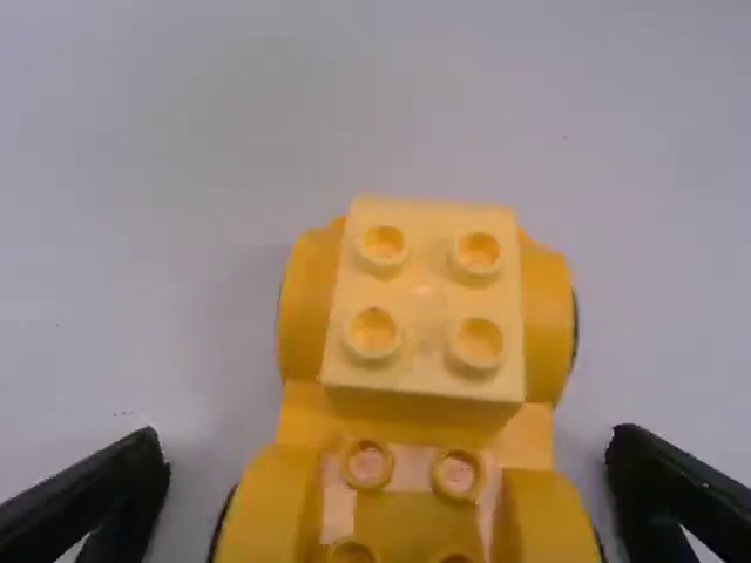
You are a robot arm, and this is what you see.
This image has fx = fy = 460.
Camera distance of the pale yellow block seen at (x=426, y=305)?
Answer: Depth: 0.078 m.
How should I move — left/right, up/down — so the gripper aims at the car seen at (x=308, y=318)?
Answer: It needs 0.015 m to the left and 0.029 m up.
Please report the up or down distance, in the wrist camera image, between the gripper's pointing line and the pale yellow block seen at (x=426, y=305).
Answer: Should be 0.035 m up.
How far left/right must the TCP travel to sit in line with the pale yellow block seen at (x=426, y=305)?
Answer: Roughly 0.006 m to the right.
